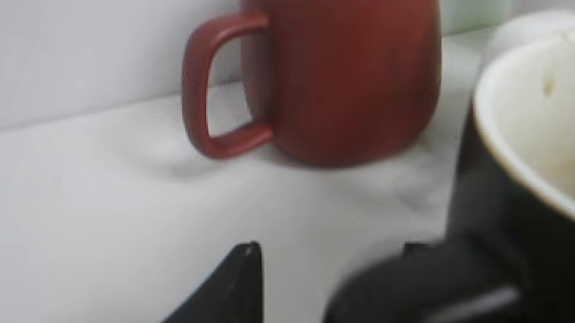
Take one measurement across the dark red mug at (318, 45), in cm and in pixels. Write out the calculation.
Physical size ≈ 10.1 cm
Endpoints: (188, 45), (439, 45)
Size in pixels = 439 − 188 = 251 px
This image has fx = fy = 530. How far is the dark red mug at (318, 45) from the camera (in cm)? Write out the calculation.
Depth = focal length × physical size ÷ size in pixels = 530 × 10.1 ÷ 251 = 21.3 cm
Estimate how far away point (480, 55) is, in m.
0.32
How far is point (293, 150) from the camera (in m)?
0.23
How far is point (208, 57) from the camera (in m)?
0.19
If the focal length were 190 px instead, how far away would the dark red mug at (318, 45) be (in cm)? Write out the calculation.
Depth = focal length × physical size ÷ size in pixels = 190 × 10.1 ÷ 251 = 7.6 cm
